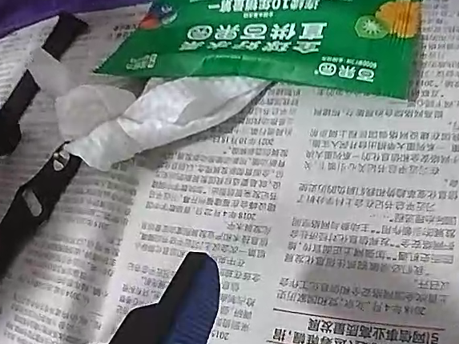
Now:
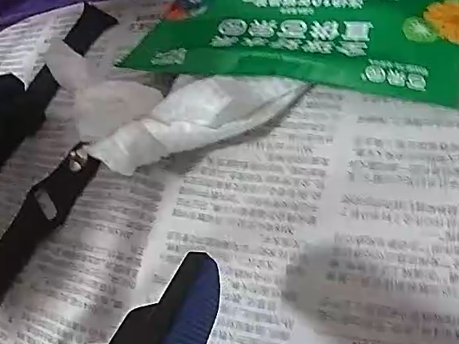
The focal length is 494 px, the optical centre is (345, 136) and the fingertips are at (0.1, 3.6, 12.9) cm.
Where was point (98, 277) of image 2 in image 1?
[79, 266]
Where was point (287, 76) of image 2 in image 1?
[248, 75]
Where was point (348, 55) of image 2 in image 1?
[303, 53]
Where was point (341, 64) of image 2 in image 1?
[296, 61]
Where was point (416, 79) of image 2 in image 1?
[366, 73]
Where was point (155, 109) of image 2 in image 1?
[129, 108]
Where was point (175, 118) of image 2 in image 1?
[146, 117]
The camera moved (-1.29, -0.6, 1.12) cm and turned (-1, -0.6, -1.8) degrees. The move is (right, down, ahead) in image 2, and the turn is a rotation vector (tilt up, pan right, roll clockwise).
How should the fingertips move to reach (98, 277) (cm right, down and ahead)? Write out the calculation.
Match in image 1: (79, 266)
Lens distortion: noticeable, but triangulation still works here
With the camera's turn undone = (79, 266) rotated by (1, 0.6, 1.8) degrees = (83, 248)
Disparity in y = 248 - 277 = -29 px
Pixels from centre = 248 - 136 = 112 px
Depth = (focal length × move down - pixels from centre × move ahead) / disparity = (494 × (-0.6) - 112 × 1.12) / (-29) = (-296.4 - 125.44) / (-29) = -421.84 / (-29) = 14.5 cm
Right of the camera ≈ -8.2 cm
Down from the camera ≈ 4.7 cm
Offset = (right, down, depth) - fingertips = (-8.2, 4.7, 14.5) - (0.1, 3.6, 12.9) = (-8.3, 1.1, 1.6) cm
If I closed now, would that point be between the fingertips? no
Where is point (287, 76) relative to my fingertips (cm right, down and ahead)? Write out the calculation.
Match in image 1: (248, 75)
Lens distortion: small
With the camera's turn undone = (248, 75) rotated by (1, 0.6, 1.8) degrees = (255, 63)
Disparity in x = 255 - 287 = -32 px
Pixels from centre = 255 - 345 = -90 px
Depth = (focal length × move right - pixels from centre × move ahead) / disparity = (494 × (-1.29) - (-90) × 1.12) / (-32) = (-637.26 - (-100.8)) / (-32) = -536.46 / (-32) = 16.8 cm
Right of the camera = (x - centre x) × depth / focal length = (287 - 345) × 16.8 / 494 = -2.0 cm
Down from the camera = (y - centre y) × depth / focal length = (76 - 136) × 16.8 / 494 = -2.0 cm
Offset = (right, down, depth) - fingertips = (-2.0, -2.0, 16.8) - (0.1, 3.6, 12.9) = (-2.1, -5.6, 3.9) cm
If I closed now, would that point be between the fingertips? no
